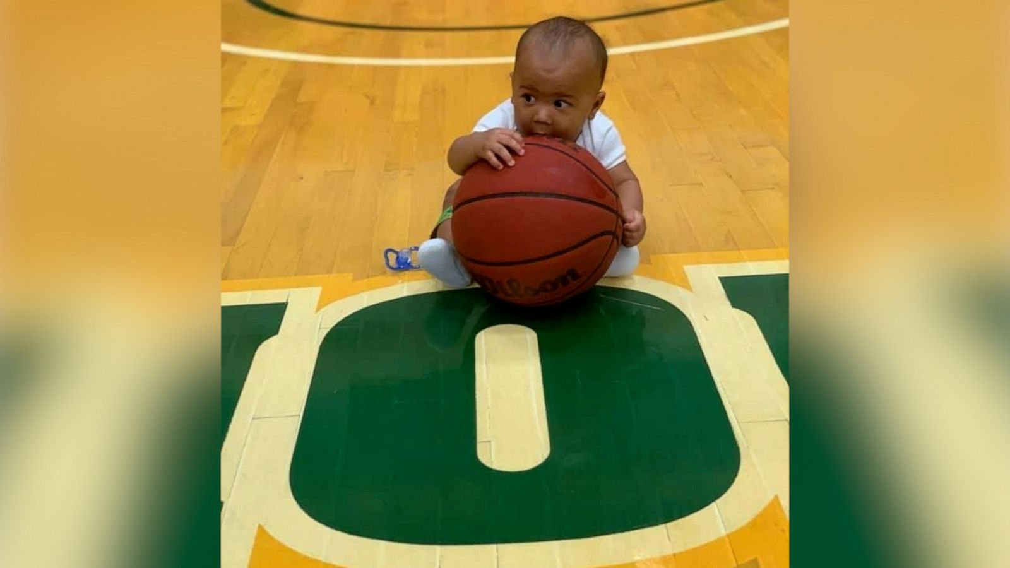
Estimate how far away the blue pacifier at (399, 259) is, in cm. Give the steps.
Edge pixels: (383, 258), (416, 258)
Physical span ≈ 7.2 cm
Span in the image = 416 - 383 = 33 px
Focal length ≈ 940 px
Distance = focal length × physical span / span in the image = 940 × 7.2 / 33 = 205.1 cm
